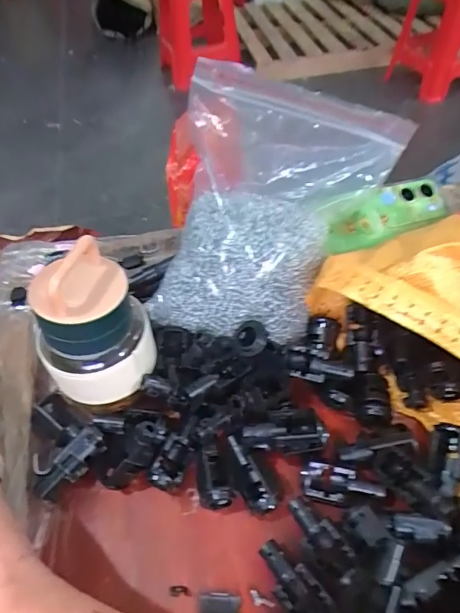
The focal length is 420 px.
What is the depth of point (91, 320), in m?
0.258
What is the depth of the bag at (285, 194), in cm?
32.3
